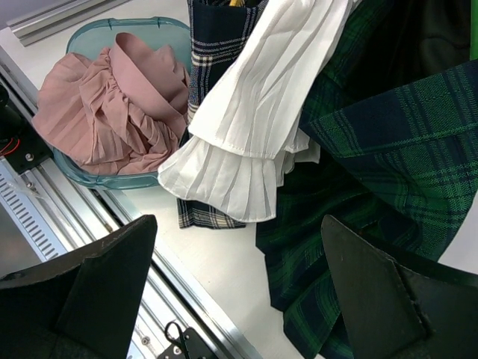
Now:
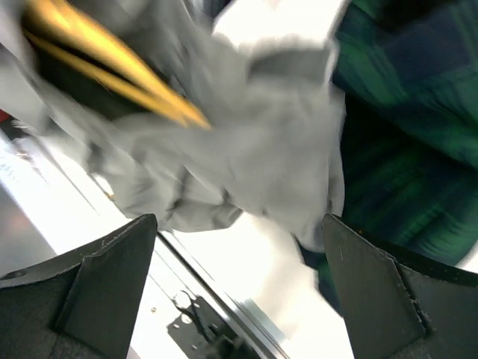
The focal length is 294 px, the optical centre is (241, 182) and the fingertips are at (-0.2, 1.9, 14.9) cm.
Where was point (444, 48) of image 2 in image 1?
[392, 122]
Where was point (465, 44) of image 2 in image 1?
[409, 121]
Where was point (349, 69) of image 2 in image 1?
[318, 123]
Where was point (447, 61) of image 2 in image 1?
[395, 132]
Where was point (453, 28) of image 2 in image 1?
[399, 108]
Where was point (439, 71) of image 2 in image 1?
[389, 139]
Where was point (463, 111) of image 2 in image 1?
[407, 173]
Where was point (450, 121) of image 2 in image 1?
[398, 181]
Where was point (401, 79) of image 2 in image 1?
[359, 139]
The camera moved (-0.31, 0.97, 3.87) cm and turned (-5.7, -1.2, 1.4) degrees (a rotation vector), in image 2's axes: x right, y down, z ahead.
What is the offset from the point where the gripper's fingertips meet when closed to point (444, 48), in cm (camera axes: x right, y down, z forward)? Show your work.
Match in image 1: (392, 122)
Lens distortion: small
Corrected for the turn = (392, 122) rotated by (5.7, 1.2, -1.4) degrees = (402, 86)
Shift in x = 402 - 444 = -42 px
Pixels from centre = 402 - 241 = 161 px
Depth = (focal length * move right - pixels from centre * move ahead) / shift = (294 * (-0.31) - 161 * 3.87) / (-42) = (-91.14 - 623.07) / (-42) = -714.21 / (-42) = 17.0 cm
Right of the camera: about 11.9 cm
Down from the camera: about -7.9 cm
From the fingertips = (right, down, depth) - fingertips = (11.9, -7.9, 17.0) - (-0.2, 1.9, 14.9) = (12.1, -9.8, 2.1) cm
Is that point where the fingertips would close? no
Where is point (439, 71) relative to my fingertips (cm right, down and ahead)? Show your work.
Match in image 1: (389, 139)
Lens distortion: small
Corrected for the turn = (389, 139) rotated by (5.7, 1.2, -1.4) degrees = (398, 104)
Shift in x = 398 - 439 = -41 px
Pixels from centre = 398 - 241 = 157 px
Depth = (focal length * move right - pixels from centre * move ahead) / shift = (294 * (-0.31) - 157 * 3.87) / (-41) = (-91.14 - 607.59) / (-41) = -698.73 / (-41) = 17.0 cm
Right of the camera: about 11.6 cm
Down from the camera: about -6.5 cm
From the fingertips = (right, down, depth) - fingertips = (11.6, -6.5, 17.0) - (-0.2, 1.9, 14.9) = (11.8, -8.4, 2.1) cm
Is that point where the fingertips would close? no
